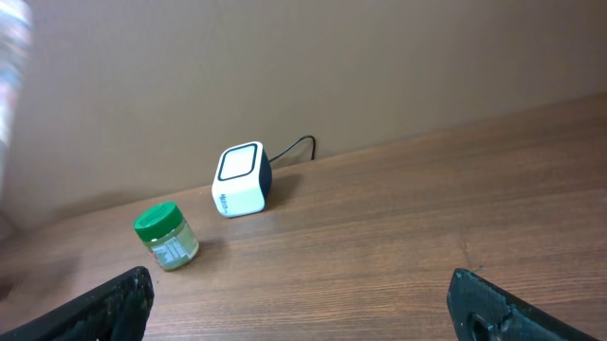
Would a gripper starting at the left edge of the image have more or less risk of hitting the green-lidded jar than one at the right edge?
More.
Is the white barcode scanner in the direction the gripper goes when it moves left in the camera image?
Yes.
Would you agree or disagree that, from the camera's view, the white barcode scanner is not on the gripper's right?
Agree.
Compared with the spot now at the image centre, does the green-lidded jar slip out of the picture later or earlier when the camera turns right?
Earlier.
